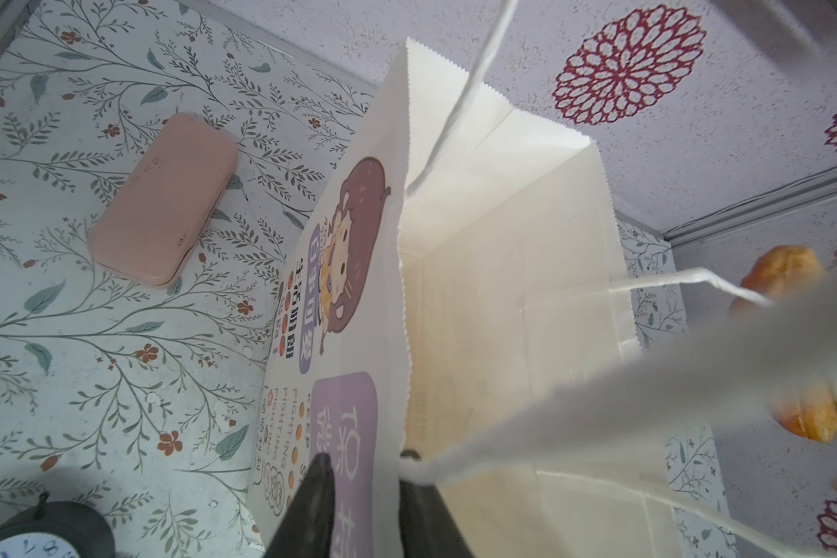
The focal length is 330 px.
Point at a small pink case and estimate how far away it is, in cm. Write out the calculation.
Location: (148, 228)
Edge pixels: (123, 275), (204, 123)
Size in the image = sqrt((204 - 123)^2 + (275 - 123)^2) = 172 px
True size ≈ 16.3 cm
Distance = focal length * true size / size in the image = 330 * 16.3 / 172 = 31.3 cm
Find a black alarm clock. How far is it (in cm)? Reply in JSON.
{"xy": [54, 540], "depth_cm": 21.7}
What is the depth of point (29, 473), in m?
0.24
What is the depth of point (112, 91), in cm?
34.2
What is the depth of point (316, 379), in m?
0.14
